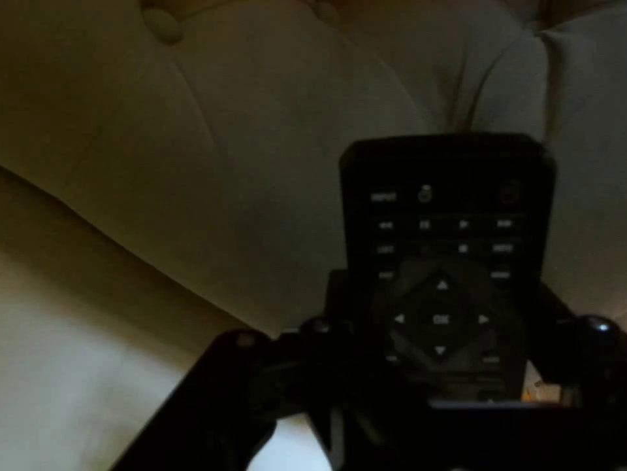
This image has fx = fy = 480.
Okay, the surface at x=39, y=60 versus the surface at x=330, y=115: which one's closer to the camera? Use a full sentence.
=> In this photo, of the surface at x=39, y=60 and the surface at x=330, y=115, the one closer to the camera is the surface at x=39, y=60.
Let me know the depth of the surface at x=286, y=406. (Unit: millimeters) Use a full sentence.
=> As far as I can tell, the surface at x=286, y=406 is 118 mm from the camera.
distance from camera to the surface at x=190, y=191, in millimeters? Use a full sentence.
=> The camera sees the surface at x=190, y=191 at a depth of 213 mm.
